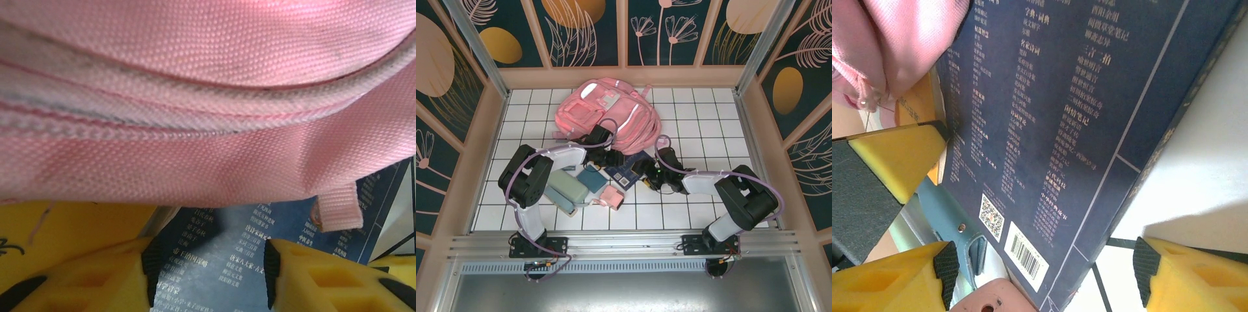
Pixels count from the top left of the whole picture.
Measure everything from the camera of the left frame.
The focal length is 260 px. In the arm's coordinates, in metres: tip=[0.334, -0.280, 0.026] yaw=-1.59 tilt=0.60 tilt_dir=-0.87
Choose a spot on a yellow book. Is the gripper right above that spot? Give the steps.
Yellow book: pixel (71, 227)
Spot straight below the gripper: (196, 239)
Gap right in the picture ≈ -0.045 m
Gap up in the picture ≈ 0.014 m
Picture right, in the arm's axes = (cos(yaw), sin(yaw)) = (cos(-1.59), sin(-1.59)) = (-0.019, -1.000)
Picture up, in the arm's axes = (-sin(yaw), cos(yaw)) = (1.000, -0.019)
Move = gap right · picture right + gap up · picture up = -0.045 · (-0.019, -1.000) + 0.014 · (1.000, -0.019) = (0.015, 0.045) m
Target = tip + move = (0.334, -0.280) + (0.015, 0.045) = (0.349, -0.235) m
Length of the move = √(0.015² + 0.045²) = 0.047 m
Lined up (within 0.02 m)? 0.047 ≥ 0.02, so no
